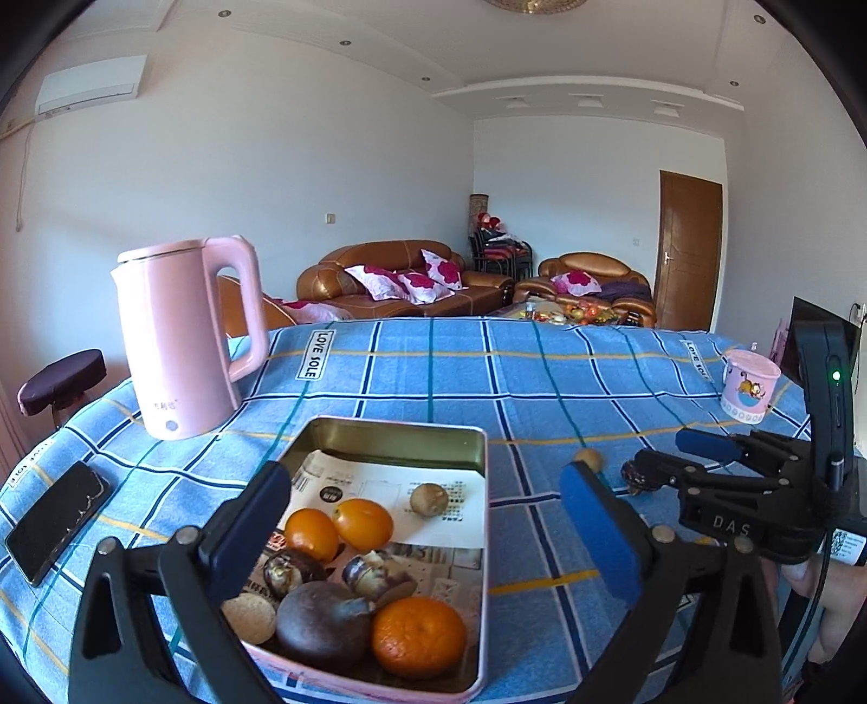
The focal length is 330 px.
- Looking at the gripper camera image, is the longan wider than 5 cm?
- no
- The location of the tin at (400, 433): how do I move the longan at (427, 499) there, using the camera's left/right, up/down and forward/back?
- left by 2.2 cm, up by 4.1 cm, forward by 4.3 cm
